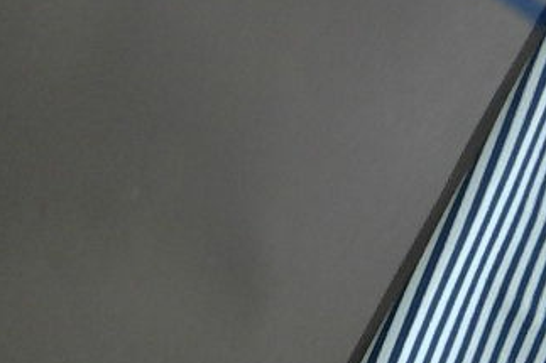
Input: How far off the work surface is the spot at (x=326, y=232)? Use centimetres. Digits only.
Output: 0.0
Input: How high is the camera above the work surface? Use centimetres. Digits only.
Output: 26.3
